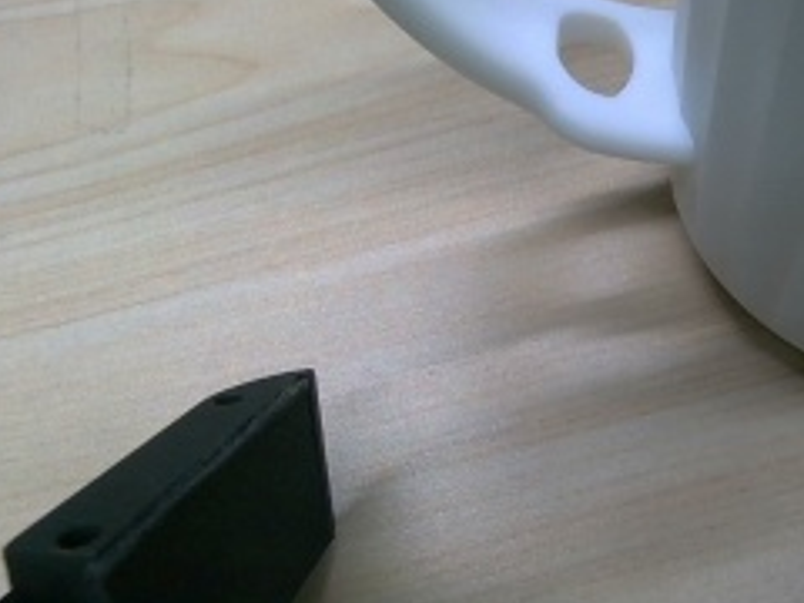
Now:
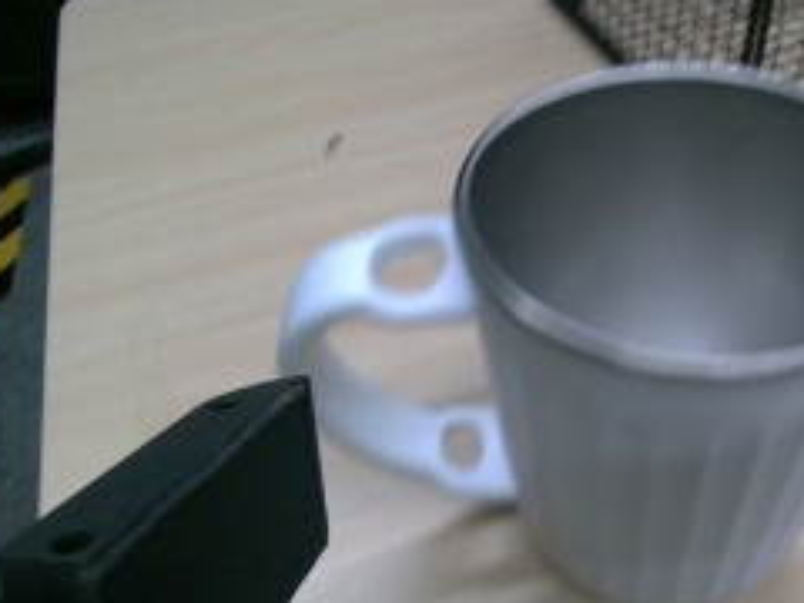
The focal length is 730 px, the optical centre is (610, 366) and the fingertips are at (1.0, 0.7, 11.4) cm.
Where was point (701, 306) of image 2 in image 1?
out of view
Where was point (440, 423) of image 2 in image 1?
[558, 10]
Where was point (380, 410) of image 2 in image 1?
out of view
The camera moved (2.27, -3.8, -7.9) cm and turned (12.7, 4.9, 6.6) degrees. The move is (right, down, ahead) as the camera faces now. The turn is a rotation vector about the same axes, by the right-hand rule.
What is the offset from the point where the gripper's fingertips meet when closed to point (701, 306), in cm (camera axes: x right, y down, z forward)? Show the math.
In image 1: out of view, so can't triangulate
Depth by eye ≈ 18.8 cm
Right of the camera = (x - centre x) · depth / focal length = (701 - 610) · 18.8 / 730 = 2.3 cm
Down from the camera = (y - centre y) · depth / focal length = (306 - 366) · 18.8 / 730 = -1.5 cm
From the fingertips = (right, down, depth) - fingertips = (2.3, -1.5, 18.8) - (1.0, 0.7, 11.4) = (1.3, -2.2, 7.4) cm
Would closing now pinch that exact spot? no
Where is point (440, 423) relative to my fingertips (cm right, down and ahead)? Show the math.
In image 1: (558, 10)
Lens distortion: small
With the camera's turn undone = (558, 10) rotated by (-12.7, -4.9, -6.6) degrees = (472, 201)
Disparity in y = 201 - 423 = -222 px
Pixels from centre = 201 - 366 = -165 px
Depth = (focal length · move down - pixels from centre · move ahead) / disparity = (730 · (-3.8) - (-165) · (-7.9)) / (-222) = (-2774 - 1303.5) / (-222) = -4077.5 / (-222) = 18.4 cm
Right of the camera = (x - centre x) · depth / focal length = (440 - 610) · 18.4 / 730 = -4.3 cm
Down from the camera = (y - centre y) · depth / focal length = (423 - 366) · 18.4 / 730 = 1.4 cm
From the fingertips = (right, down, depth) - fingertips = (-4.3, 1.4, 18.4) - (1.0, 0.7, 11.4) = (-5.3, 0.7, 7.0) cm
Would closing now pinch that exact spot? no
